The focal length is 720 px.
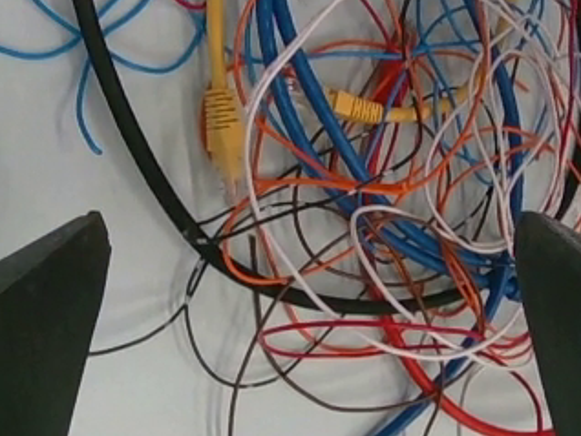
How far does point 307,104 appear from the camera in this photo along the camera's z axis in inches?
10.92

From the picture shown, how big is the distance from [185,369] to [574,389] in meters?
0.184

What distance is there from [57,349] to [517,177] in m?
0.252

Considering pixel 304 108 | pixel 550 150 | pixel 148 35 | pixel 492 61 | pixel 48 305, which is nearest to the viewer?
pixel 48 305

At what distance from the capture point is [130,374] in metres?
0.268

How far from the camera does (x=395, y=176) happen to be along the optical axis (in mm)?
309

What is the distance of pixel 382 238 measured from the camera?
0.961ft

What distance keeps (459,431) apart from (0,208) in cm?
23.6

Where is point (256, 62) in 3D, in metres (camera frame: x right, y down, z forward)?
(-0.013, -0.060, 0.271)

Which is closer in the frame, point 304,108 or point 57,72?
point 57,72

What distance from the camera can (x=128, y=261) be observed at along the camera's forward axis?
10.33 inches

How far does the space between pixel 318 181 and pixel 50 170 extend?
92 mm

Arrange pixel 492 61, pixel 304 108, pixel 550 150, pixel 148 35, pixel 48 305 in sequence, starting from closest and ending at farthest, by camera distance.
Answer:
1. pixel 48 305
2. pixel 148 35
3. pixel 304 108
4. pixel 492 61
5. pixel 550 150

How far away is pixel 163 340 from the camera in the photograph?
0.273 m

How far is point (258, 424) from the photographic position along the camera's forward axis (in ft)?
0.973

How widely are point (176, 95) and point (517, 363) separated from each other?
0.220 metres

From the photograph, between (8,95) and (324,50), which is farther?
(324,50)

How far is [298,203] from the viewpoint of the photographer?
0.290 meters

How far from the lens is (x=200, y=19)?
10.37 inches

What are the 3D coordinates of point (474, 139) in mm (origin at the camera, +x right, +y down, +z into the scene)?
(85, -36, 325)

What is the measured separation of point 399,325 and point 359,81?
0.108 meters

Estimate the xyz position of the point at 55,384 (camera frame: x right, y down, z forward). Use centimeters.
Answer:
(-3.9, 2.8, 12.4)
